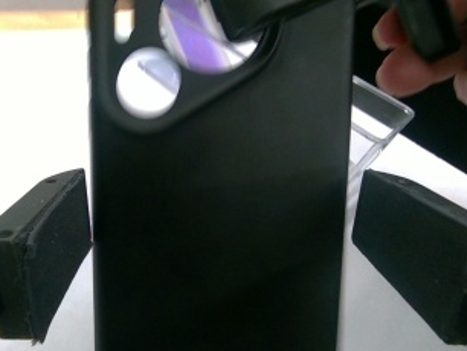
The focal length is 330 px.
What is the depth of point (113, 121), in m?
0.09
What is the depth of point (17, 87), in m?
0.28
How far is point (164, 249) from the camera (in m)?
0.09
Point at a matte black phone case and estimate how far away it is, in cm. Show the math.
Position in the image: (220, 174)
Edge pixels: (92, 183), (345, 183)
Size in the image = 345 - 92 = 253 px
Actual size ≈ 6.9 cm
Depth = focal length × actual size / size in the image = 330 × 6.9 / 253 = 9.0 cm
